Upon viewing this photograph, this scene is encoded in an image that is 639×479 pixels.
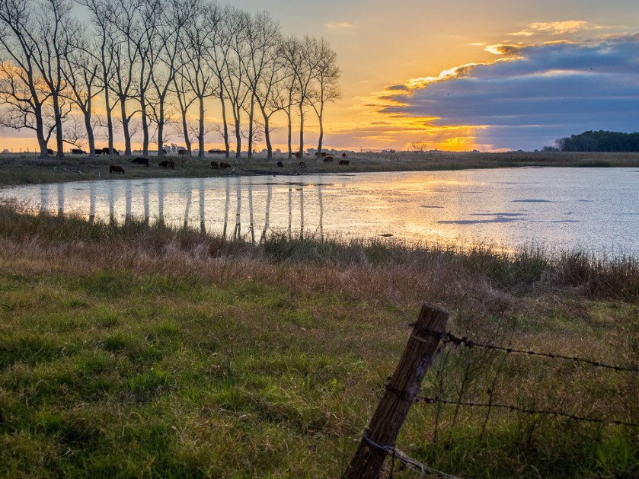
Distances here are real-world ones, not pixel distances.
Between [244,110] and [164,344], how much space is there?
2795 inches

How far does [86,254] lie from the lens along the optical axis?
12062 millimetres

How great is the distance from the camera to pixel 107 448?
4.21 metres

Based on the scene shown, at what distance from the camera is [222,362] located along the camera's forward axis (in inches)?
237

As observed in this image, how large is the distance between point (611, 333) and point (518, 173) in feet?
208

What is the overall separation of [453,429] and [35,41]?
60.7m

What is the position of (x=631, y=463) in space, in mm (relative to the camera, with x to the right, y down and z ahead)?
(1956, 1405, 3521)

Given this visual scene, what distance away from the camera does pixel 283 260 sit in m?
13.5

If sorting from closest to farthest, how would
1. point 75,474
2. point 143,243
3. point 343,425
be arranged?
point 75,474 < point 343,425 < point 143,243

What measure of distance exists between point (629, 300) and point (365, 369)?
717cm

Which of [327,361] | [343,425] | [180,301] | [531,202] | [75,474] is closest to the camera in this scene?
[75,474]

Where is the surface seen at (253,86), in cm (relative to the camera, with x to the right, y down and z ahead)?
(-863, -2001, 7388)

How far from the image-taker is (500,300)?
31.7ft

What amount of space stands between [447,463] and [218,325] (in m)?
4.01

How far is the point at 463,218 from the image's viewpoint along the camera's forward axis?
22.9 metres

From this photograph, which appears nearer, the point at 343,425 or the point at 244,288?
the point at 343,425

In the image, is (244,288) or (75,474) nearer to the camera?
(75,474)

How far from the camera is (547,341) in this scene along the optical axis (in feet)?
23.9

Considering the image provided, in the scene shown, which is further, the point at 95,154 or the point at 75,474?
the point at 95,154

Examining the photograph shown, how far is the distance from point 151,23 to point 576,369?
6587 centimetres

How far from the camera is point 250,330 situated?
7.18 meters

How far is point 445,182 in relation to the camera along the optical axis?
4997cm

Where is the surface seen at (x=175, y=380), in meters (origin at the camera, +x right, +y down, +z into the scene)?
(-1.37, 1.34, 5.45)
